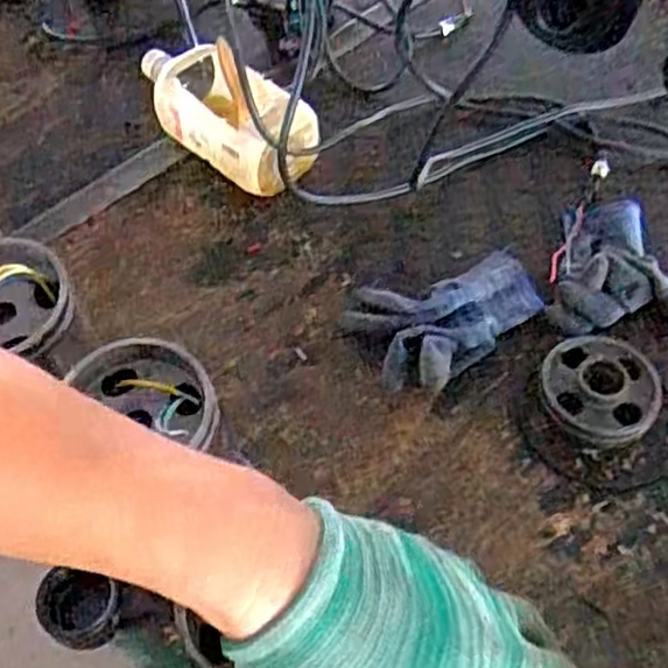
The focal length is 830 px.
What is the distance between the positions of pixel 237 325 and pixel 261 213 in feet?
0.413

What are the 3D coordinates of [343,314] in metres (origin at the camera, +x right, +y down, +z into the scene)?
(0.008, -0.017, 0.718)

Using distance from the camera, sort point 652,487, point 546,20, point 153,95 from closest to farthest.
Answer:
1. point 546,20
2. point 652,487
3. point 153,95

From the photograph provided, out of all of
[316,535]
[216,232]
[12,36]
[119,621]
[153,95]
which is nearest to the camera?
[316,535]

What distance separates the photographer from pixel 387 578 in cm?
33.2

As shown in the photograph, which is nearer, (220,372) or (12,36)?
(220,372)

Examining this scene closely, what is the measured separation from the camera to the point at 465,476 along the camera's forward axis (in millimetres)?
647

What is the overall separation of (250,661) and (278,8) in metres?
0.803

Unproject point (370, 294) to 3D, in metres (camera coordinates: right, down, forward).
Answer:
(0.031, -0.035, 0.725)

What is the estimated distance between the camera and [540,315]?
71.7 cm

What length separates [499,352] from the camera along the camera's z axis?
69.5cm

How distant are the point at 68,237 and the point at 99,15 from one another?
353mm

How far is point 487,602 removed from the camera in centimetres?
35.7

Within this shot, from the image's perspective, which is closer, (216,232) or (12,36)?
(216,232)

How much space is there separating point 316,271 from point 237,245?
8.1 cm

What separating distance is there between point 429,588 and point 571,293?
43.7 centimetres

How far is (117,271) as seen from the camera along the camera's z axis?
76.0 centimetres

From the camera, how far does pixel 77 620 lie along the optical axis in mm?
553

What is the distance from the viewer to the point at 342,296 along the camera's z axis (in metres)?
0.734

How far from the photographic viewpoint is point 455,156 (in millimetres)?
824

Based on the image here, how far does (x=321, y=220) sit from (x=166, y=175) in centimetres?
17.0

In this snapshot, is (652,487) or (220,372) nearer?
(652,487)

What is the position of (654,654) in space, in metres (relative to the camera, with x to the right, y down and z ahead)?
(0.212, 0.211, 0.571)
